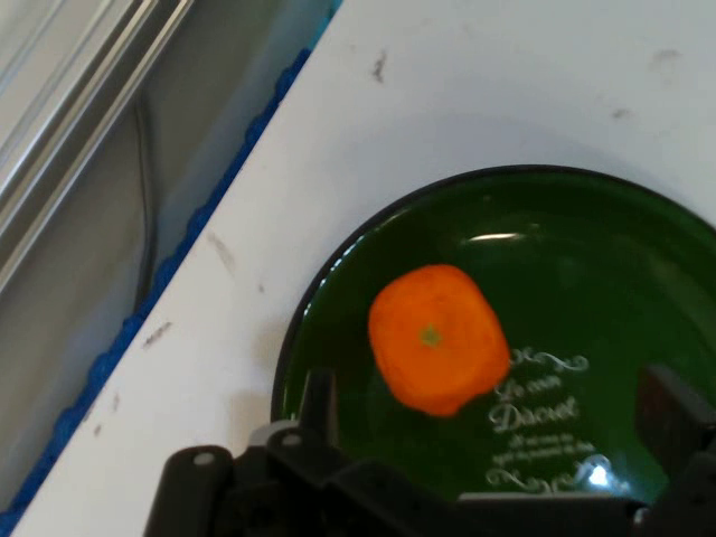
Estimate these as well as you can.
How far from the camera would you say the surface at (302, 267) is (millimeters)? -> About 349 millimeters.
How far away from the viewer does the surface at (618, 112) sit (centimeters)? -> About 34.2 centimeters.
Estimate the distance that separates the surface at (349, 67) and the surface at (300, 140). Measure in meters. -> About 0.049 meters.
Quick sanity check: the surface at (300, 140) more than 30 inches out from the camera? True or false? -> False.
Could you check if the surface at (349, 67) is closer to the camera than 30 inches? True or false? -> True.
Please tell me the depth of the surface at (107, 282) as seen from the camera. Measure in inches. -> About 26.5 inches.
